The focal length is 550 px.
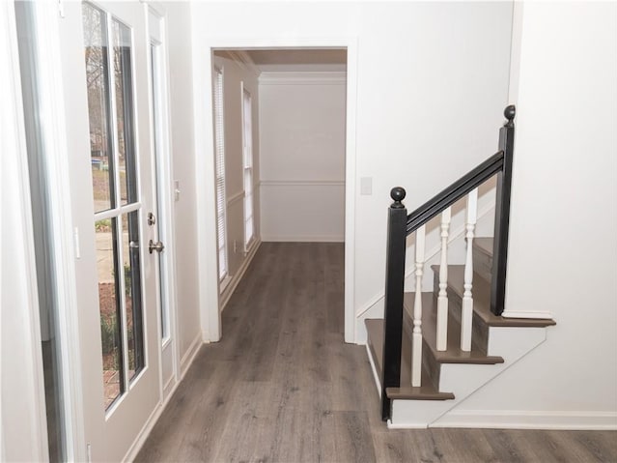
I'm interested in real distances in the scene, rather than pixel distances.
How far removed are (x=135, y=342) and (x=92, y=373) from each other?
525 millimetres

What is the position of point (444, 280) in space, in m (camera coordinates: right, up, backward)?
(0.66, -0.24, -2.66)

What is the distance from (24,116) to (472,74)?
2828 mm

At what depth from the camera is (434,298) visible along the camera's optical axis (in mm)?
3614

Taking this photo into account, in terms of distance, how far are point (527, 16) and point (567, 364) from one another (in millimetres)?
1660

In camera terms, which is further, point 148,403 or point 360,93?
point 360,93

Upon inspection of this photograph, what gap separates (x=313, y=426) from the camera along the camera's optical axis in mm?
2775

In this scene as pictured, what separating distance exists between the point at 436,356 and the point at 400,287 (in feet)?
1.27

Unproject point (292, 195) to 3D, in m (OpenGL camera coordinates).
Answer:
(-0.24, 0.51, -7.93)

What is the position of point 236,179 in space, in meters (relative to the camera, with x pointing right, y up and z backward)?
(-0.77, 0.55, -5.88)

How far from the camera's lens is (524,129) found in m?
2.52

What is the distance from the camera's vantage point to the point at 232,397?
121 inches

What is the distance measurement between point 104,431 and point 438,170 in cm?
259

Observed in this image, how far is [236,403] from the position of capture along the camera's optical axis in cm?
301

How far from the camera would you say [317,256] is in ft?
22.6

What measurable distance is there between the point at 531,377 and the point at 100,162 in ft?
7.34

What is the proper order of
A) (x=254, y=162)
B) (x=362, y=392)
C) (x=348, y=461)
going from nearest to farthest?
1. (x=348, y=461)
2. (x=362, y=392)
3. (x=254, y=162)

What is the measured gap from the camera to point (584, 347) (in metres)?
2.70

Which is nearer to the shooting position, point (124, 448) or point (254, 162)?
point (124, 448)

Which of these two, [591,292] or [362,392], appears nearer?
[591,292]

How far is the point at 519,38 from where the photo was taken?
2.49 m

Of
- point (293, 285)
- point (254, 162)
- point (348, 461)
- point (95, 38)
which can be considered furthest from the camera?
point (254, 162)

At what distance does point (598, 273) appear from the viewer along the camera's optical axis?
261cm
